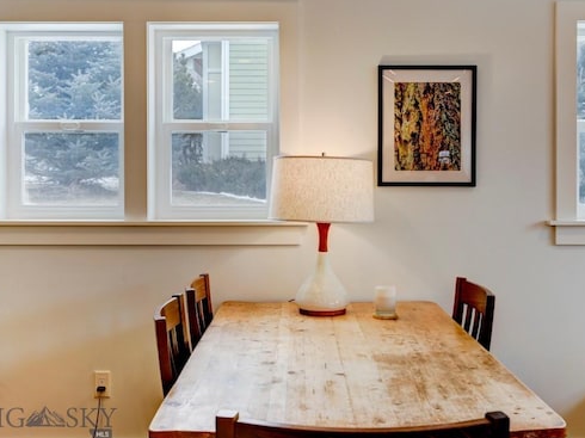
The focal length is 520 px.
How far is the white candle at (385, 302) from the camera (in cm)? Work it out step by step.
Opposite edges: (385, 285), (385, 319)
True size ≈ 12.4 cm
Size in pixels = 319 - 285 = 34 px
Distance = focal length · true size / size in pixels = 520 · 12.4 / 34 = 189.6 cm
